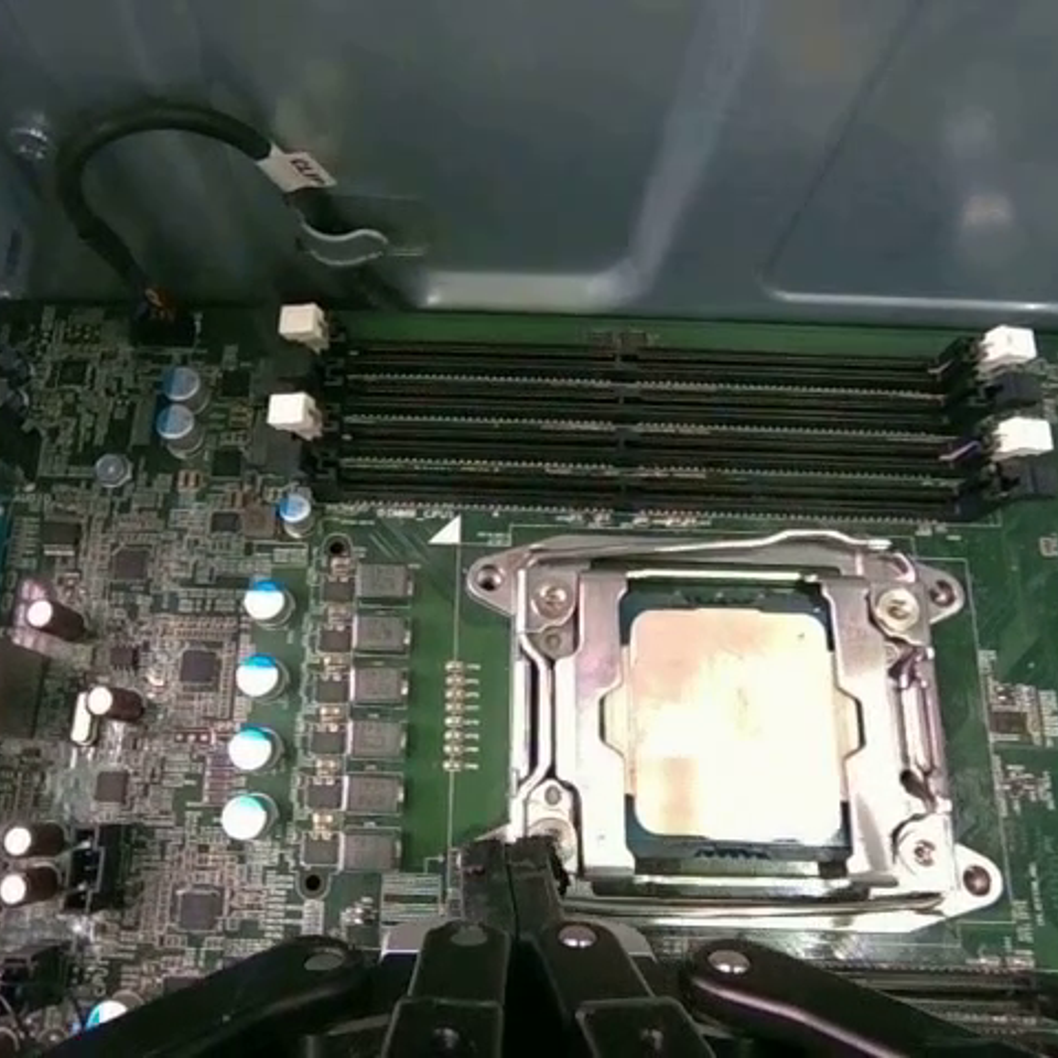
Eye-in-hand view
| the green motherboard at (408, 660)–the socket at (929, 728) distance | 0.102 metres |
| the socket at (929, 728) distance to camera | 0.168 metres |
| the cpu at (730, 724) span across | 0.045 metres |
